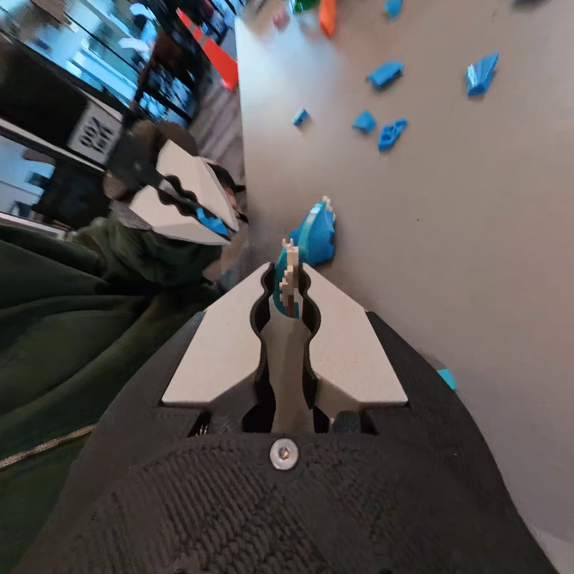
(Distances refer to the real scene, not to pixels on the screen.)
Operator: Pixel (x=285, y=135) and pixel (x=560, y=283): distance? Roughly is fine.
Robot: Roughly 27 centimeters.
Operator: Pixel (x=449, y=48) and pixel (x=342, y=344): distance? Roughly is fine.
Robot: Roughly 20 centimeters.
Operator: Pixel (x=386, y=329) and pixel (x=30, y=245): distance? Roughly is fine.
Robot: Roughly 36 centimeters.
Operator: How far is pixel (x=560, y=283) from where the picture was taken? Roughly is fine.
Robot: Roughly 9 centimeters.
